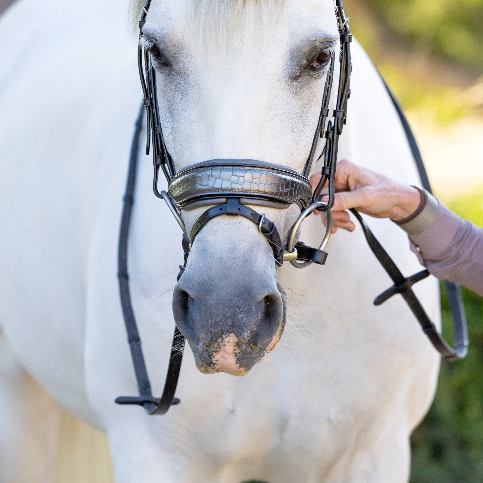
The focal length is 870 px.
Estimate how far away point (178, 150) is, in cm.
129.4
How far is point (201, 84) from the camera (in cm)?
124.7
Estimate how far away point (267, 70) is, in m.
1.23
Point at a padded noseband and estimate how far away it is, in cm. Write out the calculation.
Pixel: (240, 193)
Opposite edges: (170, 185), (310, 200)
Span in the image = √((310 − 170)² + (200 − 185)²) = 141 px
Real span ≈ 20.0 cm
Distance = focal length × real span ÷ span in the image = 870 × 20.0 ÷ 141 = 123.4 cm
